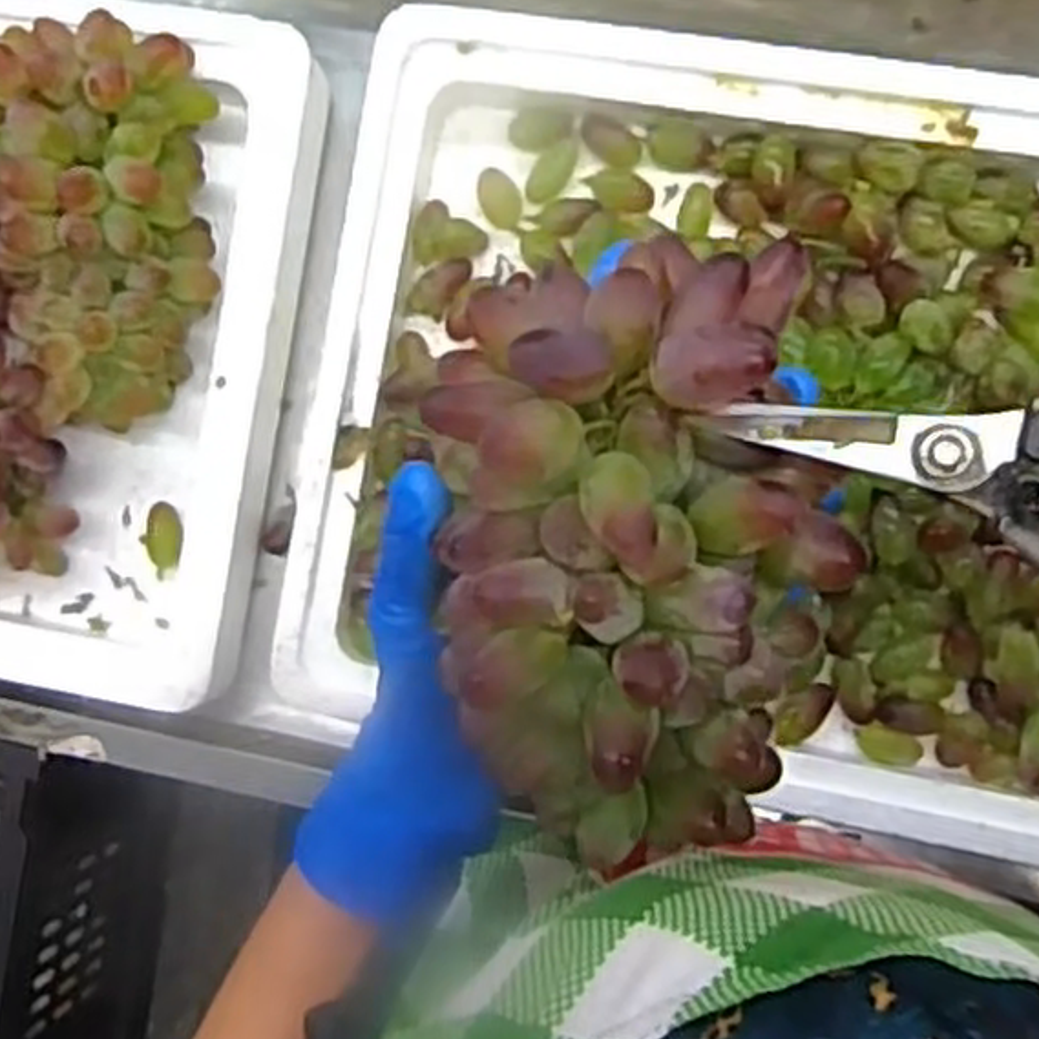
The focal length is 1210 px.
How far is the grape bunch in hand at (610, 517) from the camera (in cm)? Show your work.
Edges: (618, 246), (618, 873)
Actual size: about 15.9 cm
Apparent size = 873 - 246 = 627 px
Distance from the camera = focal length * actual size / apparent size = 1210 * 15.9 / 627 = 30.7 cm
